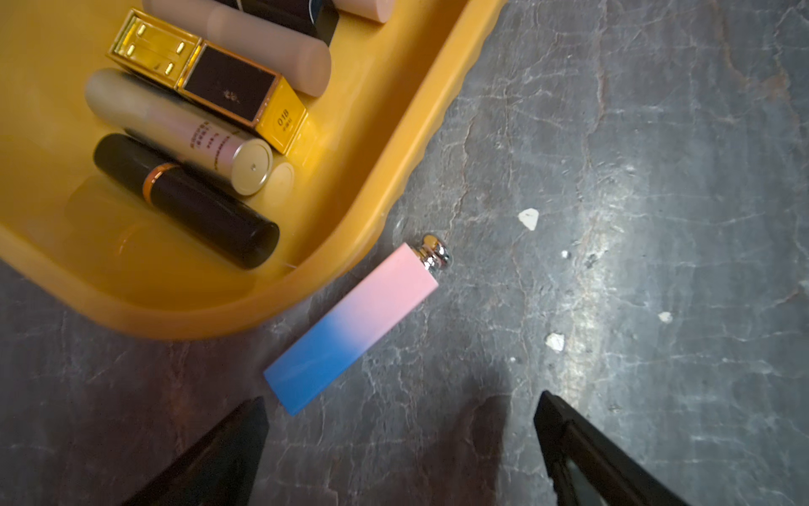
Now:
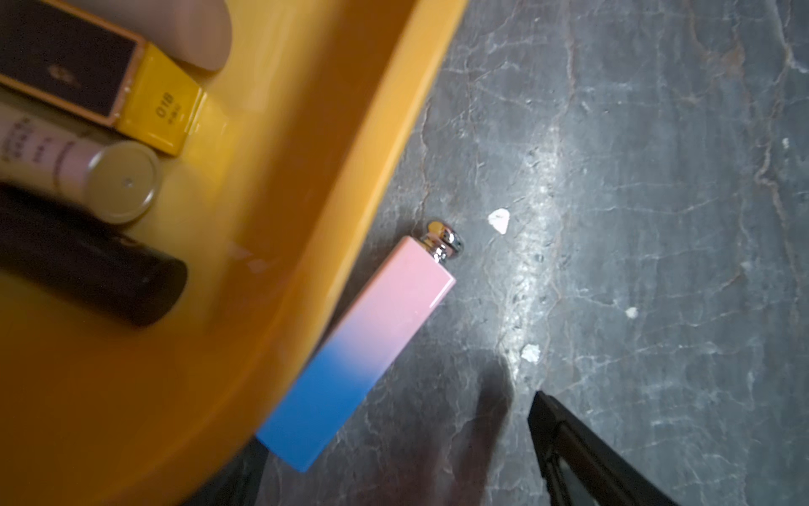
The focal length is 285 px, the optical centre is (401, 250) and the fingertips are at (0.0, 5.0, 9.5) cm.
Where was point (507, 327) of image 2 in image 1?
[532, 314]
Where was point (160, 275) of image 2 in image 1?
[263, 232]
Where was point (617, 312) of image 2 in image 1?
[649, 315]
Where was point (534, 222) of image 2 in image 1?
[562, 222]
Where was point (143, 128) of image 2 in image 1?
[269, 131]
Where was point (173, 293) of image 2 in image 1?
[269, 247]
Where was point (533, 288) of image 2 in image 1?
[560, 281]
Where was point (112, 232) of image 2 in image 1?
[238, 200]
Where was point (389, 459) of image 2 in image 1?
[416, 417]
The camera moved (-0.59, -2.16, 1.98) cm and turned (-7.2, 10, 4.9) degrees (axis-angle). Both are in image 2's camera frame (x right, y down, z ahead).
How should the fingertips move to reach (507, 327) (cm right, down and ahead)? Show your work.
Match in image 1: (532, 314)
Lens distortion: small
Without the rotation = (532, 314) rotated by (7.2, -10, -4.9) degrees = (477, 266)
Shift in y = 266 − 327 = -61 px
Pixels from centre = 266 − 250 = 16 px
Depth = (focal length × move down − pixels from centre × move ahead) ÷ shift = (285 × (-2.16) − 16 × 1.98) ÷ (-61) = (-615.6 − 31.68) ÷ (-61) = -647.28 ÷ (-61) = 10.6 cm
Right of the camera ≈ 3.9 cm
Down from the camera ≈ 2.7 cm
From the fingertips = (right, down, depth) − fingertips = (3.9, 2.7, 10.6) − (0.0, 5.0, 9.5) = (3.9, -2.3, 1.1) cm
Between the fingers? no
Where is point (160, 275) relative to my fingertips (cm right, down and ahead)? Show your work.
Match in image 1: (263, 232)
Lens distortion: small
Without the rotation = (263, 232) rotated by (7.2, -10, -4.9) degrees = (190, 207)
Shift in y = 207 − 275 = -68 px
Pixels from centre = 207 − 250 = -43 px
Depth = (focal length × move down − pixels from centre × move ahead) ÷ shift = (285 × (-2.16) − (-43) × 1.98) ÷ (-68) = (-615.6 − (-85.14)) ÷ (-68) = -530.46 ÷ (-68) = 7.8 cm
Right of the camera = (x − centre x) × depth ÷ focal length = (160 − 401) × 7.8 ÷ 285 = -6.6 cm
Down from the camera = (y − centre y) × depth ÷ focal length = (275 − 250) × 7.8 ÷ 285 = 0.7 cm
From the fingertips = (right, down, depth) − fingertips = (-6.6, 0.7, 7.8) − (0.0, 5.0, 9.5) = (-6.6, -4.3, -1.7) cm
Between the fingers? no
